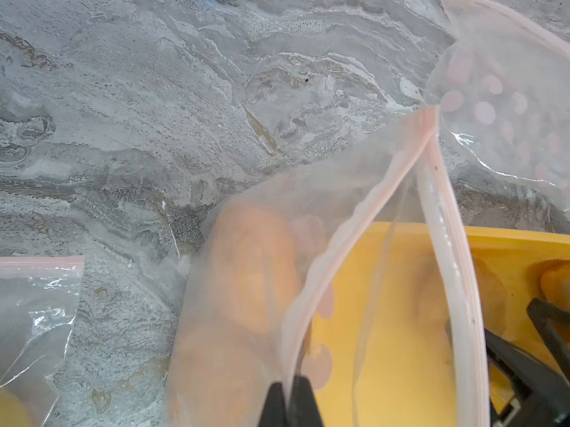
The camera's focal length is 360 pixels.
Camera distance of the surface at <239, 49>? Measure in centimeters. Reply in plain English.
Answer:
The camera sees the surface at <239, 49> at a depth of 35.8 centimeters.
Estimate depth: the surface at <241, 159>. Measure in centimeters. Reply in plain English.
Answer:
The estimated depth of the surface at <241, 159> from the camera is 33.5 centimeters.
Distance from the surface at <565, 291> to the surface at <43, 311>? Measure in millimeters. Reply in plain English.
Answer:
distance from the surface at <43, 311> to the surface at <565, 291> is roughly 452 millimeters
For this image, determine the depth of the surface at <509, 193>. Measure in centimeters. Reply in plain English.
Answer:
The range from the camera to the surface at <509, 193> is 39.9 centimeters.
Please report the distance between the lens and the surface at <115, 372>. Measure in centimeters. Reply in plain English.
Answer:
The distance from the camera to the surface at <115, 372> is 27.9 centimeters.
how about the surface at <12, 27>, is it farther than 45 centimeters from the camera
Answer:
no
